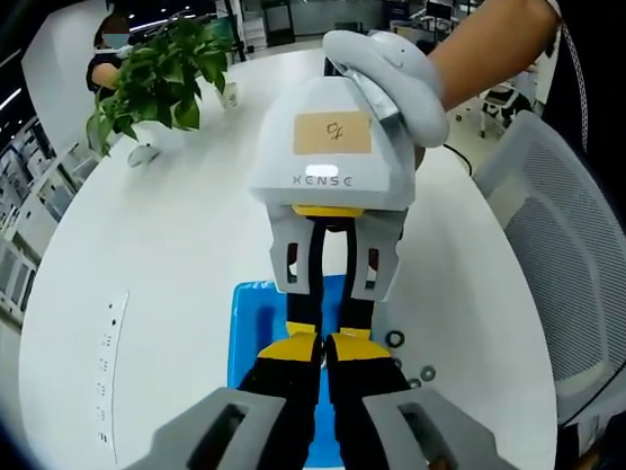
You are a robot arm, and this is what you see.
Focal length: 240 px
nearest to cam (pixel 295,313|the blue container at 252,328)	pixel 295,313
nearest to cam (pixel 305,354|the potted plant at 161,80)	pixel 305,354
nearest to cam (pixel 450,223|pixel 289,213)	pixel 289,213
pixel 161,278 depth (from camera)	0.289 meters
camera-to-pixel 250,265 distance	0.288 meters
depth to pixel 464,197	0.310 meters
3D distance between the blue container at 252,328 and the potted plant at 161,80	0.465 meters
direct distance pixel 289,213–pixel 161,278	0.264 meters
